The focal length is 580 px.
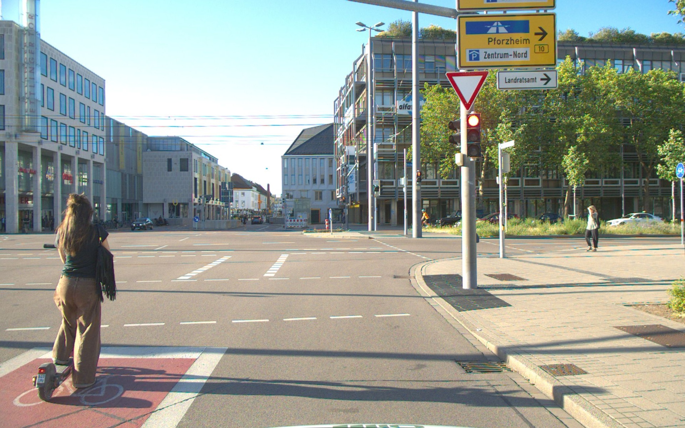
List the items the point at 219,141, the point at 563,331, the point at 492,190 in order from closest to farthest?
the point at 563,331 → the point at 219,141 → the point at 492,190

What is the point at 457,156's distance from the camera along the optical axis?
67.9m

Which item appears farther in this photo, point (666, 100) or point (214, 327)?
point (666, 100)

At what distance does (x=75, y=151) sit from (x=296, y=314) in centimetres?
7562

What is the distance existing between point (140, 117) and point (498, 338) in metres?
30.2

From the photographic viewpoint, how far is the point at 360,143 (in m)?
72.2

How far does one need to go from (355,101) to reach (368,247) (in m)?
45.9

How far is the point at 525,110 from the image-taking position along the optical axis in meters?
67.6

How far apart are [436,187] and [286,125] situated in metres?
33.8

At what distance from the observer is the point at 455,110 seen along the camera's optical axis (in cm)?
6114

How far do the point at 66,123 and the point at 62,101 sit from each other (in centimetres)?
278

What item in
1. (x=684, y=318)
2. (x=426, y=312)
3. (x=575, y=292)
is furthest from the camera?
(x=575, y=292)

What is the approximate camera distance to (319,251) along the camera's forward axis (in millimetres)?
21207

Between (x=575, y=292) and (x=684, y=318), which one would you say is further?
(x=575, y=292)

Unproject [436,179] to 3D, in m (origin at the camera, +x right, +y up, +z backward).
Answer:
(10.15, 3.43, -66.53)

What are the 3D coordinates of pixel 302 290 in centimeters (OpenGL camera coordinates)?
(-86, -146, -1102)

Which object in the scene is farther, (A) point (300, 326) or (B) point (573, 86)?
(B) point (573, 86)

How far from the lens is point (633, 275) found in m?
12.8

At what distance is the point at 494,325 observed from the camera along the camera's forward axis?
7681 mm

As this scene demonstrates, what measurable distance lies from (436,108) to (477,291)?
47152 mm

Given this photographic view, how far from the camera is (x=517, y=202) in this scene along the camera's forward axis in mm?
69199

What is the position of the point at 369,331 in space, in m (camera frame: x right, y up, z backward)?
(0.28, -1.48, -7.42)

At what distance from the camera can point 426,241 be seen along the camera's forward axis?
26504mm
